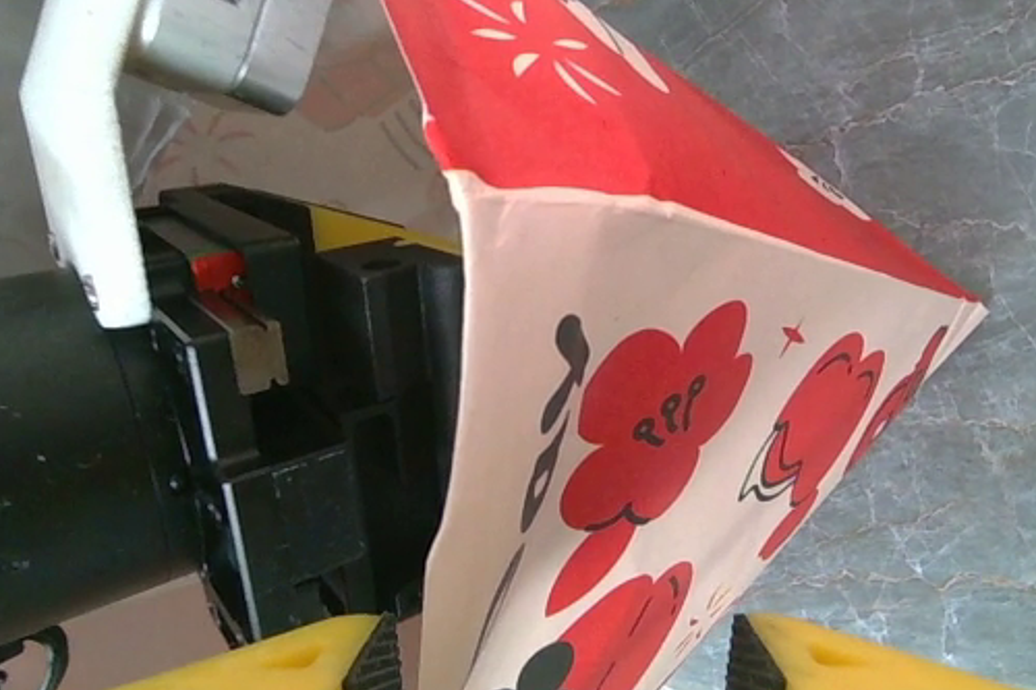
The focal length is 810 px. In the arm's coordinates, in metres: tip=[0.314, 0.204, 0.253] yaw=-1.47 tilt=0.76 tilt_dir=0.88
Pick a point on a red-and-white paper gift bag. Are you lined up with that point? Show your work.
Red-and-white paper gift bag: pixel (664, 305)
Going straight down, the gripper lands at: (927, 479)
Error right in the picture ≈ 0.008 m, ignoring height (the point only appears left of the landing spot because of the viewpoint)
Error up in the picture ≈ 0.040 m
Picture right, in the arm's axes = (cos(yaw), sin(yaw)) = (cos(-1.47), sin(-1.47)) = (0.101, -0.995)
Picture up, in the arm's axes = (-sin(yaw), cos(yaw)) = (0.995, 0.101)
Move = error right × picture right + error up × picture up = 0.008 × (0.101, -0.995) + 0.040 × (0.995, 0.101) = (0.041, -0.004) m
Goal = tip + move = (0.314, 0.204) + (0.041, -0.004) = (0.355, 0.200) m
Length of the move = √(0.041² + (-0.004)²) = 0.041 m
Lined up (within 0.02 m)? 0.041 ≥ 0.02, so no
